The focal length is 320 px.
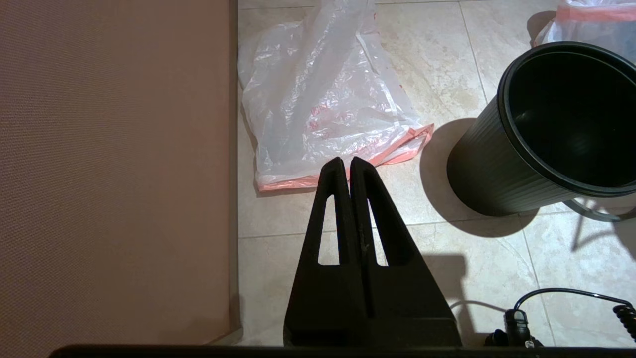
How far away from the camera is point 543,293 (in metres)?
0.639

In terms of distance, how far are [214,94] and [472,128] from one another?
487 millimetres

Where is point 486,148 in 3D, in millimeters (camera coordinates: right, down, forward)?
(287, -56, 541)

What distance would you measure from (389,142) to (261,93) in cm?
31.1

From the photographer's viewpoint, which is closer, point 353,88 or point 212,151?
point 212,151

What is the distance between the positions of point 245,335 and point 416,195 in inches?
17.65

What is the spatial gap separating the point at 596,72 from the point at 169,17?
2.212ft

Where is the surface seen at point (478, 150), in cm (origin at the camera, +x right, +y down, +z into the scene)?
(29.0, -5.6, 57.3)

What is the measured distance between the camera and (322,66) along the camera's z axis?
714 mm

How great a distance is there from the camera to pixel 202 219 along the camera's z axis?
497 millimetres

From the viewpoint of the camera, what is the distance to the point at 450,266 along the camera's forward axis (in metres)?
0.663

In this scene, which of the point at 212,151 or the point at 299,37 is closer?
the point at 212,151

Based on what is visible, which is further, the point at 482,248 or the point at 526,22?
the point at 526,22

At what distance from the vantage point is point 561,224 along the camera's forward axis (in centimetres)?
69.4

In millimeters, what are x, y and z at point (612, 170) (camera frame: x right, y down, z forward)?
(491, -20, 529)

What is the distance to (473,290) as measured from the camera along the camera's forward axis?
25.57 inches

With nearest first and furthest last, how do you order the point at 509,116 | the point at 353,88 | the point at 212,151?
the point at 509,116 < the point at 212,151 < the point at 353,88

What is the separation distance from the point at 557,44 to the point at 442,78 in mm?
308

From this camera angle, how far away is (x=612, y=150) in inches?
21.32

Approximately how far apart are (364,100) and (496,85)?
1.131 feet

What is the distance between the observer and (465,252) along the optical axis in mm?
673

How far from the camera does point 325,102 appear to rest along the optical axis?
72.4cm

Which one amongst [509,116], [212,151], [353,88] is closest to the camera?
[509,116]
